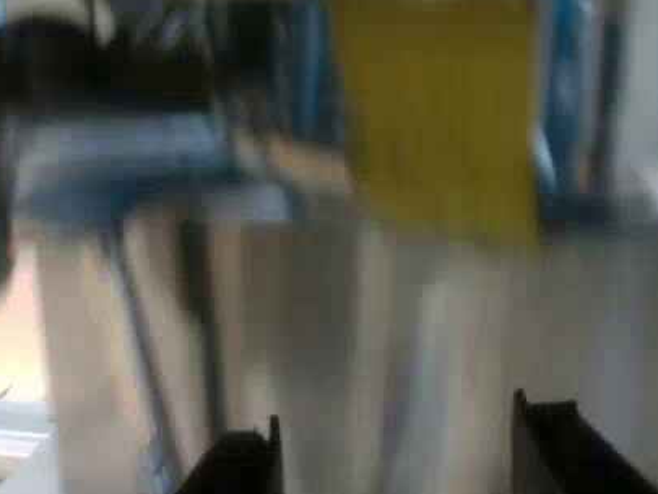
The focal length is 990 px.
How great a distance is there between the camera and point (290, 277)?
178 millimetres

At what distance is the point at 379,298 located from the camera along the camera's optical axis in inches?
6.89

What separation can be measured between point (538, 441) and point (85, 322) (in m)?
0.116

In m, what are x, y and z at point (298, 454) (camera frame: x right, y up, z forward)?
(-0.006, -0.040, 0.191)

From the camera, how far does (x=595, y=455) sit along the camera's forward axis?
104mm

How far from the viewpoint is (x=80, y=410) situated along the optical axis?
207mm

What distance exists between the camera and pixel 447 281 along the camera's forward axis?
0.172 meters

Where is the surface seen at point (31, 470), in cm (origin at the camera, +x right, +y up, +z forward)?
(-8.5, -6.4, 28.8)

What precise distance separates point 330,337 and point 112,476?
6.4 centimetres

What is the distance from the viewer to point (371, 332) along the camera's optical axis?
178 mm

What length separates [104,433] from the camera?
0.681 feet

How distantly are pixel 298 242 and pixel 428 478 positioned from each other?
0.052m

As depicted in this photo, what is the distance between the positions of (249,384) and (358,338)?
24mm

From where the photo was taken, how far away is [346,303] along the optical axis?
0.177 metres

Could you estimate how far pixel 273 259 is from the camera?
0.581ft

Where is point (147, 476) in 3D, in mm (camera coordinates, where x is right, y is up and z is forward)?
(-38, -48, 207)

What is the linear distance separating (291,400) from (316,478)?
1.7 cm
